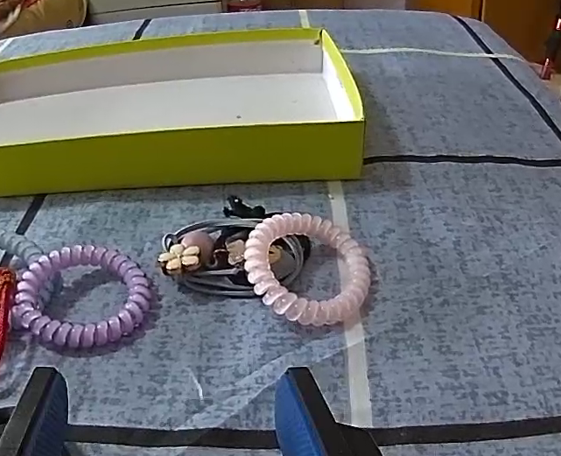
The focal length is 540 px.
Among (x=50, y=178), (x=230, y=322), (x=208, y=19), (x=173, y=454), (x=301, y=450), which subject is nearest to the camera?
(x=301, y=450)

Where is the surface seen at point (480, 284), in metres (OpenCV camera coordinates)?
(0.084, 0.022, 0.214)

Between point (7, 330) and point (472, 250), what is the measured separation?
0.195 m

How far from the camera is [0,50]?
48.3 centimetres

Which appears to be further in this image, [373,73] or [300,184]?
[373,73]

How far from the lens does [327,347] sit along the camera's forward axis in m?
0.190

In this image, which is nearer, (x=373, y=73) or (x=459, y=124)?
(x=459, y=124)

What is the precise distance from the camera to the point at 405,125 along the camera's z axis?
0.319 meters

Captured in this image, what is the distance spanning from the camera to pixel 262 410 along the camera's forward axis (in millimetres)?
168

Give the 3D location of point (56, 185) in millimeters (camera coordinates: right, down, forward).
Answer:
(-115, -23, 262)

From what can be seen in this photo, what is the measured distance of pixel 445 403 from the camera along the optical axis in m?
0.169

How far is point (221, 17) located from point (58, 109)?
0.690ft

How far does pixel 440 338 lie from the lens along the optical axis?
0.193 metres

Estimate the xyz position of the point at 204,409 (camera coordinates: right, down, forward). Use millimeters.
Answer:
(-24, 59, 168)

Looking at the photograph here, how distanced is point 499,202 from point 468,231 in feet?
0.103

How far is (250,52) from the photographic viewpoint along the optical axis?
1.222 feet

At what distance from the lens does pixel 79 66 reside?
370mm

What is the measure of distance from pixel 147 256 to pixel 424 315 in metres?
0.120

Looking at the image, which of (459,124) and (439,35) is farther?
(439,35)

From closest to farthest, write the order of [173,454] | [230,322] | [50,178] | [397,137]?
[173,454] → [230,322] → [50,178] → [397,137]

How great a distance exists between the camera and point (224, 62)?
375mm

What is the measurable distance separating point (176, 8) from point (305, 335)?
1.400 metres

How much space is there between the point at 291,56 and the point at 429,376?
26.7cm
